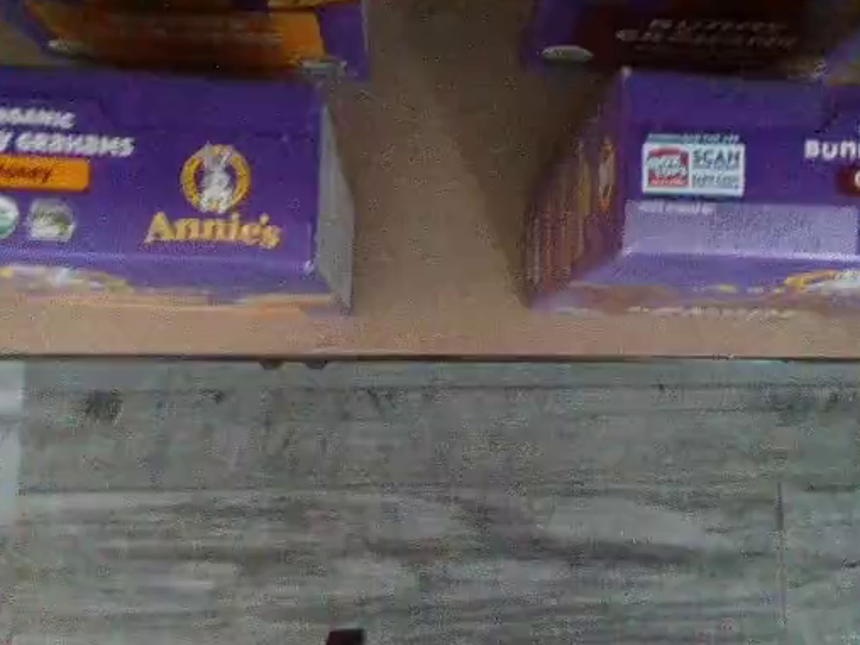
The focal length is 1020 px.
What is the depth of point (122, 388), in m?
0.50
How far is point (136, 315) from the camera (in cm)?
44.0
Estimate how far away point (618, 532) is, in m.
0.51
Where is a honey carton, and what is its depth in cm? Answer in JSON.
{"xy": [114, 171], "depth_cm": 24.4}
